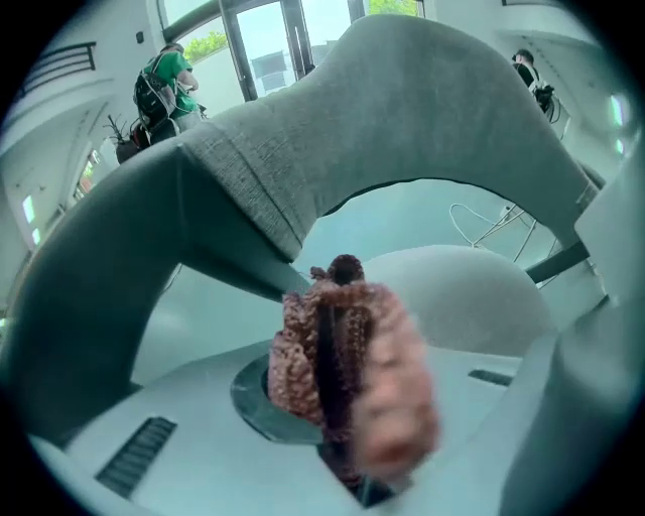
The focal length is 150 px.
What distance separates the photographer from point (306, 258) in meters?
0.811

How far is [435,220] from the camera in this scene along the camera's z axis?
32.72 inches

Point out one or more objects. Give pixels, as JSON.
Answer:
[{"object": "seat", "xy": [474, 293]}, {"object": "bunched cloth", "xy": [301, 353]}]

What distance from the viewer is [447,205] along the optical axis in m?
0.909
